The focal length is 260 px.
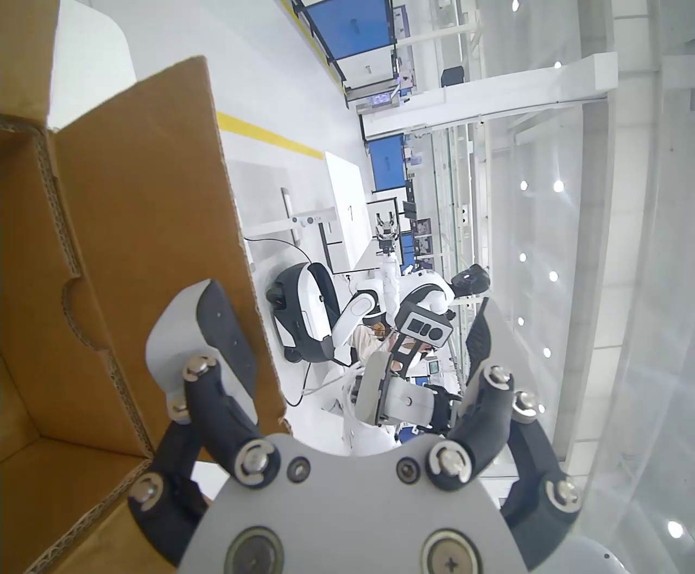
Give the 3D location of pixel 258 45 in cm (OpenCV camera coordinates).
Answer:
(-80.2, -197.2, 200.3)

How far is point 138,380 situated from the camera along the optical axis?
0.16m

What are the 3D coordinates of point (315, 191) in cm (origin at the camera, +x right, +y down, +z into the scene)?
(-44.9, -108.1, 292.4)

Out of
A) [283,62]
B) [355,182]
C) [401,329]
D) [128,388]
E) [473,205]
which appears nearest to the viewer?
[128,388]

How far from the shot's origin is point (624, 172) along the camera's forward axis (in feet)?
11.97

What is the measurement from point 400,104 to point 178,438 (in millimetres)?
6404

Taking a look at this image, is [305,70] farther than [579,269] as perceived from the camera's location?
No

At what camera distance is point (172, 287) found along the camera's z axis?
14.1 cm

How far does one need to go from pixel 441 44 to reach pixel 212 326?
271.30 inches

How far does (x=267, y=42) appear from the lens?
2.15 meters

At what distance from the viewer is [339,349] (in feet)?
6.73

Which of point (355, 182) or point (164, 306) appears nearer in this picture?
point (164, 306)

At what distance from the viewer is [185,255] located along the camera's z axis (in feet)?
0.44

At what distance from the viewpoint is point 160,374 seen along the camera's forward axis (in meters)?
0.08

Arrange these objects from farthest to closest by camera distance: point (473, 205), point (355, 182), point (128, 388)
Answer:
1. point (473, 205)
2. point (355, 182)
3. point (128, 388)

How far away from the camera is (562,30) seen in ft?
11.88

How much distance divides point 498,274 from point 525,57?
449.2 cm

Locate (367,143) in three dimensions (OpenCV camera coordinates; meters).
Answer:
(0.289, -3.435, 6.136)

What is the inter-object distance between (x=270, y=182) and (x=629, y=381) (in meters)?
6.79

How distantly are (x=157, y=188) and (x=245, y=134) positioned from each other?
2.02 metres

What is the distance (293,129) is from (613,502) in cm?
877.8

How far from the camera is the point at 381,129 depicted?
18.036 feet

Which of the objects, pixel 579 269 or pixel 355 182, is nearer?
pixel 355 182
